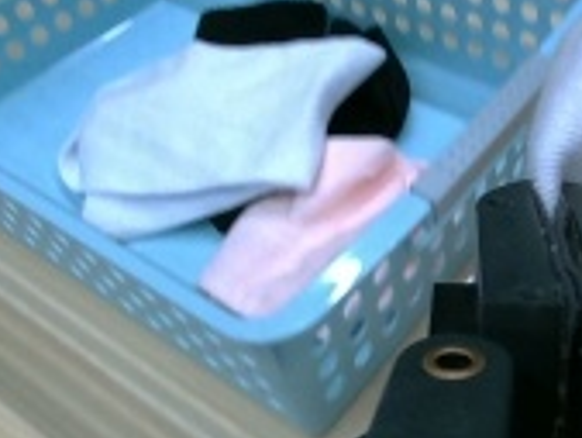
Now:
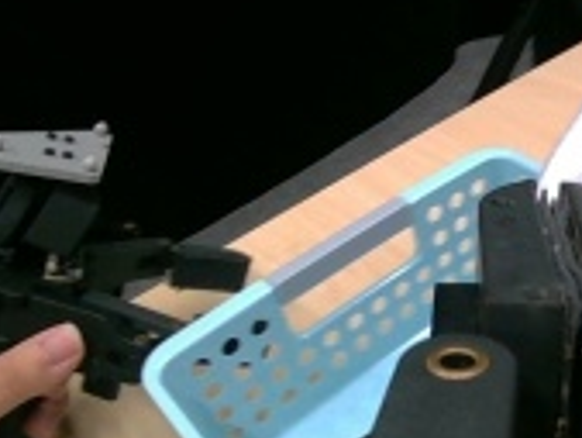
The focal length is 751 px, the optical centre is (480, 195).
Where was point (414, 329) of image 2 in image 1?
[101, 30]
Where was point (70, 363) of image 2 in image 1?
out of view
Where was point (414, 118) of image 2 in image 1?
out of view
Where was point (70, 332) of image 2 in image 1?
out of view
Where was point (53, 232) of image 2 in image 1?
out of view
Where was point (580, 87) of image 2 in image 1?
out of view
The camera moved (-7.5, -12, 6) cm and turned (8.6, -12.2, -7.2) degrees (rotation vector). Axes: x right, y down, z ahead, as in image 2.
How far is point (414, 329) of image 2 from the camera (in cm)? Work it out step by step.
Match in image 1: (101, 30)
Lens distortion: small
Corrected for the turn = (101, 30) rotated by (-8.6, 12.2, 7.2) degrees = (305, 121)
Shift in y = 121 - 329 = -208 px
Pixels from centre = 121 - 195 = -74 px
Depth = (focal length * move down - pixels from centre * move ahead) / shift = (751 * (-12) - (-74) * 6) / (-208) = (-9012 - (-444)) / (-208) = -8568 / (-208) = 41.2 cm
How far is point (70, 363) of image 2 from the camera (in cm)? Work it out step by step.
Match in image 1: out of view, so can't triangulate
Depth ≈ 30.7 cm
